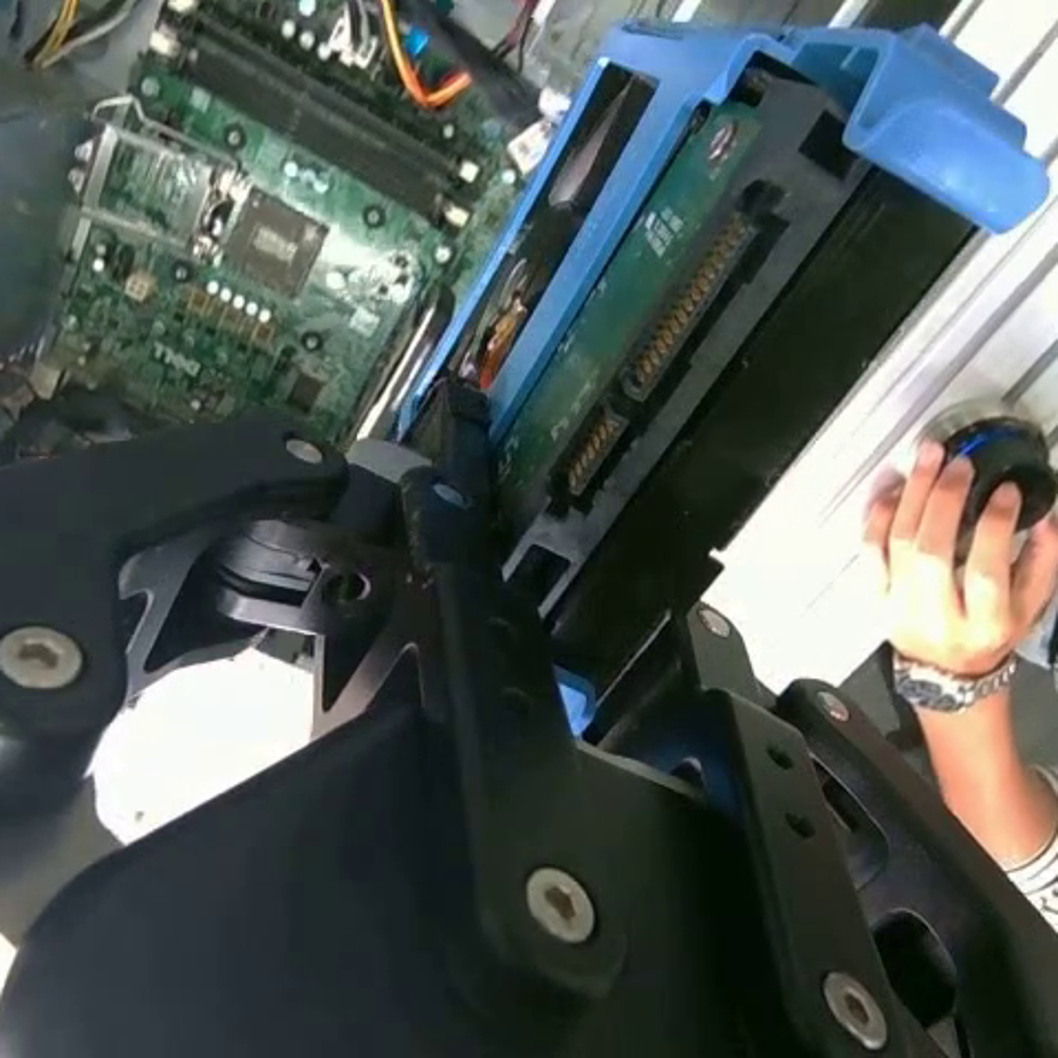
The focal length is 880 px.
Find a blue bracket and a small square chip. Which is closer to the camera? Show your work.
Blue bracket: pixel (924, 120), depth ~ 9.2 cm
Small square chip: pixel (276, 243), depth ~ 44.1 cm
Compare the depths: 9.2 < 44.1
Closer: blue bracket
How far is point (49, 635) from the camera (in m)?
0.069
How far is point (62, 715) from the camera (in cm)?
6.4
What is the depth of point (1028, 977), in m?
0.083
